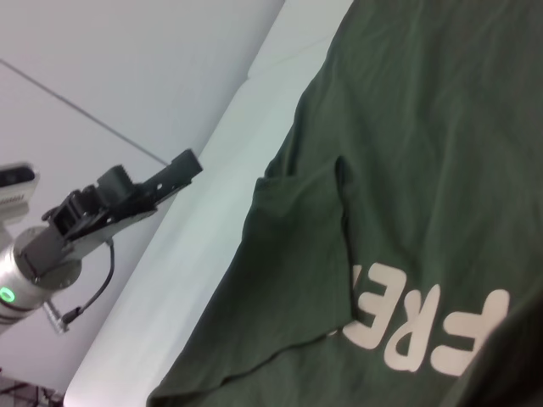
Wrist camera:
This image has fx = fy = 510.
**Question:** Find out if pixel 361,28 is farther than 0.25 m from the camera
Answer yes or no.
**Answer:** Yes

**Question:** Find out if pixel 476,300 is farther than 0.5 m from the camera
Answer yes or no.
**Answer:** No

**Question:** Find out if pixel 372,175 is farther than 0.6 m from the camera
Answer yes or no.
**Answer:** No

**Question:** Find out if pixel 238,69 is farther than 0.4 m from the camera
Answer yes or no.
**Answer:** Yes

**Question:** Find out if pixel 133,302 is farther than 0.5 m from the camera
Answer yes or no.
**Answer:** Yes

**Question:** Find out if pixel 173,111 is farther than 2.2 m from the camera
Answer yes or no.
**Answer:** No

